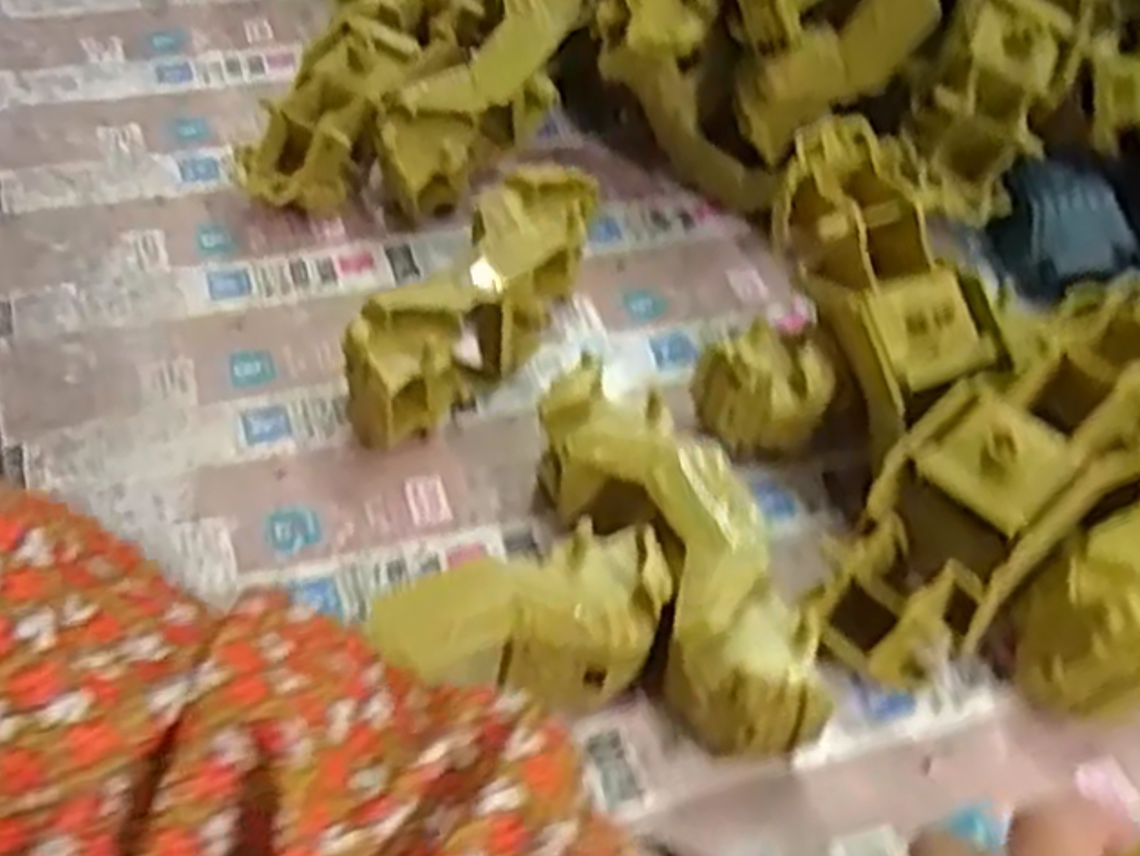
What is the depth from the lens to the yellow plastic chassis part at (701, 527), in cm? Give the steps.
Edge pixels: (576, 365), (795, 752)
Actual size across the line of sight ≈ 16.0 cm
Size in pixels = √((795 − 576)² + (752 − 365)²) = 445 px
Focal length ≈ 1260 px
Depth = focal length × actual size ÷ size in pixels = 1260 × 16.0 ÷ 445 = 45.3 cm
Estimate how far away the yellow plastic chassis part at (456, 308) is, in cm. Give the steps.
Edge pixels: (351, 425), (597, 192)
Actual size across the line of sight ≈ 14.9 cm
Size in pixels = √((597 − 351)² + (425 − 192)²) = 339 px
Depth = focal length × actual size ÷ size in pixels = 1260 × 14.9 ÷ 339 = 55.4 cm
